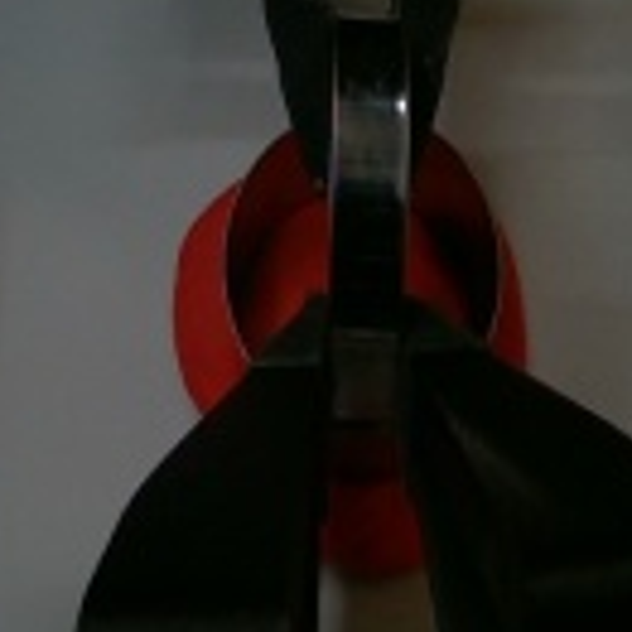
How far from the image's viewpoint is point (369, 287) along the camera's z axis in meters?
0.114

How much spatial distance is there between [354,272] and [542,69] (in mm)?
96

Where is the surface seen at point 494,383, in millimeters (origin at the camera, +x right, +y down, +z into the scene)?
(26, 7, 109)

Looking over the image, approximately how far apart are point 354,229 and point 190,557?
0.047 metres

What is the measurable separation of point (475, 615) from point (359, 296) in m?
0.039

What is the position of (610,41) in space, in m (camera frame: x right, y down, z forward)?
(0.075, -0.052, 0.186)

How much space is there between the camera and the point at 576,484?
87 mm

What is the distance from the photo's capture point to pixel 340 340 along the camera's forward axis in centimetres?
11.6

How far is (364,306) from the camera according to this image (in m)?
0.115

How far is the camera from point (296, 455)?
0.100 m

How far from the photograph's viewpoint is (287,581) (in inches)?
3.05

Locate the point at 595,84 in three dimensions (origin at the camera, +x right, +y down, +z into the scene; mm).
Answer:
(70, -43, 183)

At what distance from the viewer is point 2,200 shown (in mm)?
179

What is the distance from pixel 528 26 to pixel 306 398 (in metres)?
0.115

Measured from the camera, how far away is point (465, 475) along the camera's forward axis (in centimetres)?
9.4

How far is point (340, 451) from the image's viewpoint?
0.131 meters

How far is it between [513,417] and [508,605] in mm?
28

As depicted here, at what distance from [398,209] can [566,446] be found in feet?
0.118
